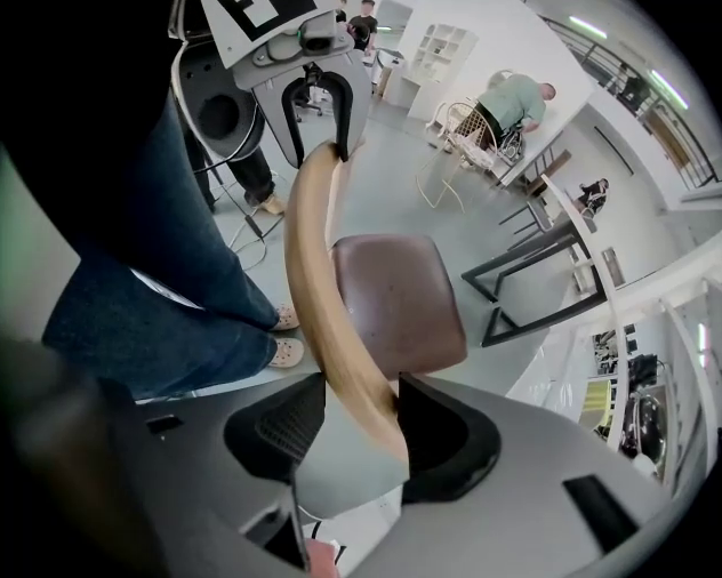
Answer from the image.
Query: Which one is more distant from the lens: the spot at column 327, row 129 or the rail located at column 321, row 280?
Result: spot at column 327, row 129
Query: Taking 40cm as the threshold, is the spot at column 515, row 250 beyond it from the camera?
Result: Yes.
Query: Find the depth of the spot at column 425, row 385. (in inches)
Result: 3.4
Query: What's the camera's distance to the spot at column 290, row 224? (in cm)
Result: 11.1
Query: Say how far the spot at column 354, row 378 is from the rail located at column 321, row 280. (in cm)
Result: 6.4
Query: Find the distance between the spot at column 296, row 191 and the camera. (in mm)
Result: 118
